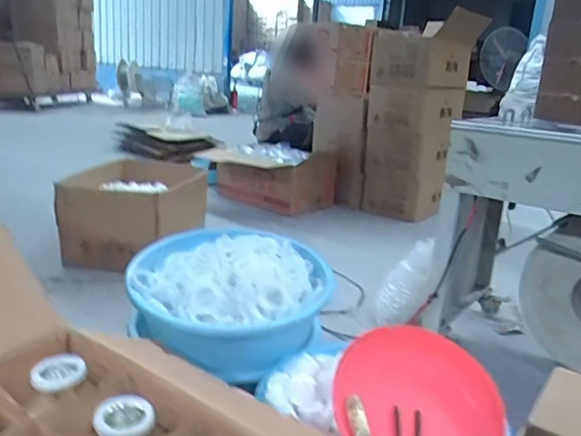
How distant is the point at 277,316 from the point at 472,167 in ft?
2.722

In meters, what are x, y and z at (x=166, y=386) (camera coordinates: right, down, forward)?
(-0.138, 0.187, 0.579)

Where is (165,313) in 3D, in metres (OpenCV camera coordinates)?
(-0.198, 0.152, 0.830)

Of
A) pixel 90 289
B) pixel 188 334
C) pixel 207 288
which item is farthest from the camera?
pixel 90 289

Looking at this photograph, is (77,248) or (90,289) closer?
(90,289)

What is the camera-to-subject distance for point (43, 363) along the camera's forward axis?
600 mm

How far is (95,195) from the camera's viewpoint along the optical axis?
200.3cm

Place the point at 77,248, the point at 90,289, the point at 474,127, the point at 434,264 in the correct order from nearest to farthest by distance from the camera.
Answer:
the point at 474,127, the point at 434,264, the point at 90,289, the point at 77,248

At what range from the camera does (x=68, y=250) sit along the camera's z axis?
2.090m

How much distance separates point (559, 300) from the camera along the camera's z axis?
4.874 feet

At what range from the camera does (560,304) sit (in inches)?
58.45

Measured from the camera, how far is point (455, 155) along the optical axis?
147.0 centimetres

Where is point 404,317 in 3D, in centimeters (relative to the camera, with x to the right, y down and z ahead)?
(40.5, 35.3, 185.2)

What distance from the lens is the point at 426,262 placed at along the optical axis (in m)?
1.717

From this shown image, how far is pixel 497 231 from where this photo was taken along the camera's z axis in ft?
5.291

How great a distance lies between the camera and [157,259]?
38.61 inches

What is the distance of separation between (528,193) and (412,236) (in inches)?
51.23

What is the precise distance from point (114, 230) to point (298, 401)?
4.878 feet

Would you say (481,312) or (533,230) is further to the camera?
(481,312)

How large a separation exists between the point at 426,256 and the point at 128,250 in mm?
1134

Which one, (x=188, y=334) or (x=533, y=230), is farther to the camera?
(x=533, y=230)

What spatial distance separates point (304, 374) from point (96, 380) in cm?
29.7

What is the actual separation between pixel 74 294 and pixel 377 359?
4.783ft
